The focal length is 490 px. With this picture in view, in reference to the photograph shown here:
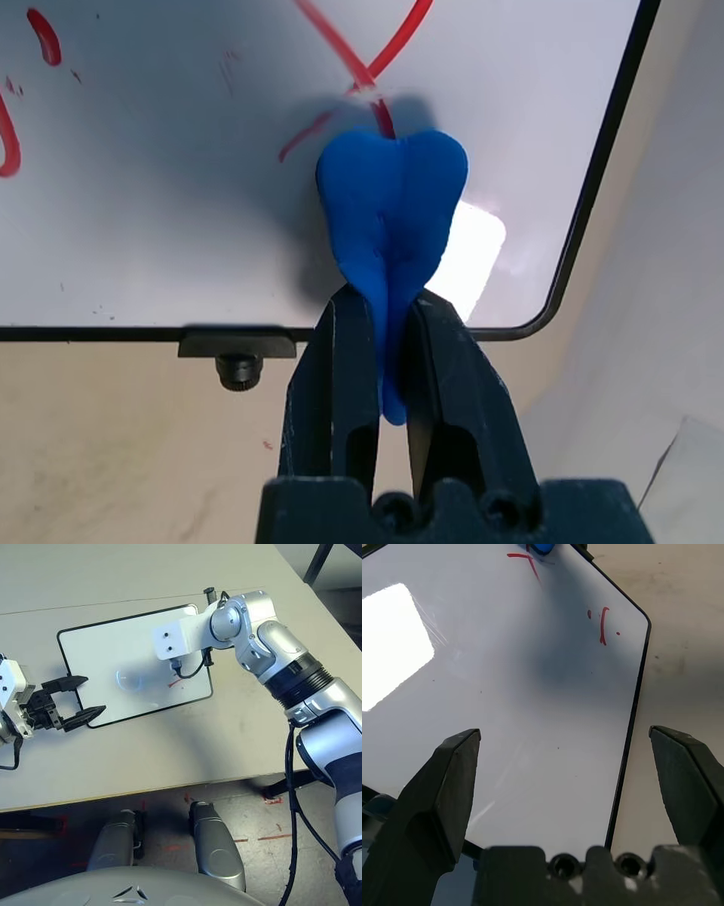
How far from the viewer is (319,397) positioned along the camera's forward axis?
0.084 metres

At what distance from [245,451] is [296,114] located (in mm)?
196

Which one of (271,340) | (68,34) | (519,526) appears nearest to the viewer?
(519,526)

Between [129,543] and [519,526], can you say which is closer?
[519,526]

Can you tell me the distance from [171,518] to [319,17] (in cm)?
22.5

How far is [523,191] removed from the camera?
130 mm

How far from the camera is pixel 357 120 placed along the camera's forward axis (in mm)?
115

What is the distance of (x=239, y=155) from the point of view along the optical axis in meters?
0.115

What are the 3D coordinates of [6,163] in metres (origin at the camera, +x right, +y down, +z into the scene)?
(-0.081, -0.025, 0.108)

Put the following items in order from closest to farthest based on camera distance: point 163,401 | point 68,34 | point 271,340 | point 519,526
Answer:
1. point 519,526
2. point 68,34
3. point 271,340
4. point 163,401

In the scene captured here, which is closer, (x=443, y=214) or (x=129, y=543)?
(x=443, y=214)

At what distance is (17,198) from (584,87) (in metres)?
0.140

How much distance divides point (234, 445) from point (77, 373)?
0.100 m

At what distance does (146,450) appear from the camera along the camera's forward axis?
20.2 cm

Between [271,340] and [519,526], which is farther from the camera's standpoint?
[271,340]

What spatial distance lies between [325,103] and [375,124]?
1.3 centimetres

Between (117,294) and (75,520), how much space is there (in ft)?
0.387

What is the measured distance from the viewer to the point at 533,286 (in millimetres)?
147

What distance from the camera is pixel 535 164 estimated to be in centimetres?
12.8

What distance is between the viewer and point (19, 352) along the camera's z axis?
15.0 cm

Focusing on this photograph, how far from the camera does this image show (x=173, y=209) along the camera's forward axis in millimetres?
119

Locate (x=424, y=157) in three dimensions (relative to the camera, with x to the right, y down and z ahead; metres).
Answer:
(0.013, -0.024, 0.104)

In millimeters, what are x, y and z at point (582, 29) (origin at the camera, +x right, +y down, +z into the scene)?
(51, -57, 114)
